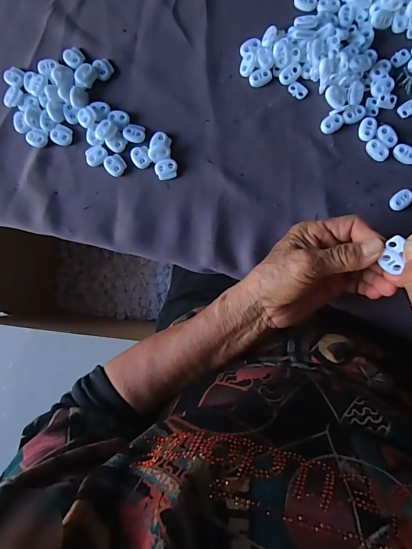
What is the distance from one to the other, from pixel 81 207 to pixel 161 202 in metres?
0.08

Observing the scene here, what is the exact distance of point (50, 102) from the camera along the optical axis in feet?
1.12

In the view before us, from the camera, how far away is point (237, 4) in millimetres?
345

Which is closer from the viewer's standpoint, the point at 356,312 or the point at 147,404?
the point at 147,404

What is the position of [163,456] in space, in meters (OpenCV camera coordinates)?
(-0.026, 0.110, 0.207)

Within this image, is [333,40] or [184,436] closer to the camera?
[184,436]

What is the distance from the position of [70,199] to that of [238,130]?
0.597 ft

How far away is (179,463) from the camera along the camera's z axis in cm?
19.7

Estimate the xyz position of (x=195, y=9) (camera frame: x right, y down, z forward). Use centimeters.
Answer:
(-1.1, -26.9, 34.7)

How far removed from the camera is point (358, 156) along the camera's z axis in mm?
330

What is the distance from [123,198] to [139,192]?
0.70 inches

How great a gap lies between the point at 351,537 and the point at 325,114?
1.088ft

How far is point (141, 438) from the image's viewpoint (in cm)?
21.9

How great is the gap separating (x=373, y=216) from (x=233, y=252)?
13.7cm

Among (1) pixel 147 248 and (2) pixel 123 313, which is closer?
(1) pixel 147 248

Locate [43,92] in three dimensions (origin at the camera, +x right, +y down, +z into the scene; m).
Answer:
(-0.162, -0.182, 0.342)

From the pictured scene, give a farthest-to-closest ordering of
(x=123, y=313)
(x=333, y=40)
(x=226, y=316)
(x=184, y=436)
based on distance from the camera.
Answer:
(x=123, y=313), (x=333, y=40), (x=226, y=316), (x=184, y=436)

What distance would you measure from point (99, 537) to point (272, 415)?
0.404 feet

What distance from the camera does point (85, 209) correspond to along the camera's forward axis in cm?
34.3

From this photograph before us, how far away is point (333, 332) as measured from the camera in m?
0.31

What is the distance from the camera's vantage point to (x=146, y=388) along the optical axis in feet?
0.97

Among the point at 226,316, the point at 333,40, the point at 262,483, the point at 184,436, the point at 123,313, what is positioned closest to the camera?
the point at 262,483

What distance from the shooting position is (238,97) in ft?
1.12
